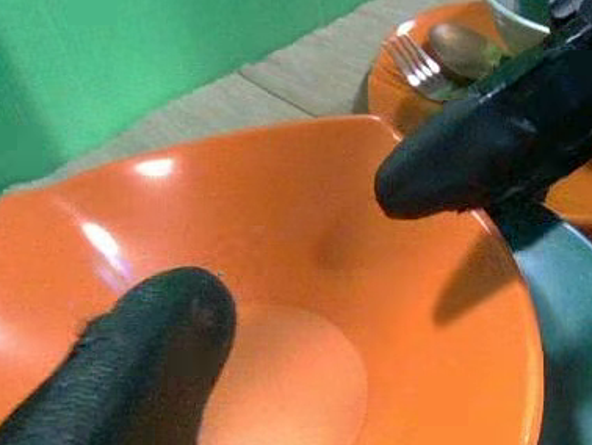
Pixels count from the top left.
Of pixel 83,213 and pixel 465,318, nearest the camera position is pixel 465,318.
The scene depth at pixel 232,237 is 10.5 inches.
Pixel 35,312 is at a depth of 9.5 inches.
The z-distance from the camera to pixel 79,218 is 10.2 inches.
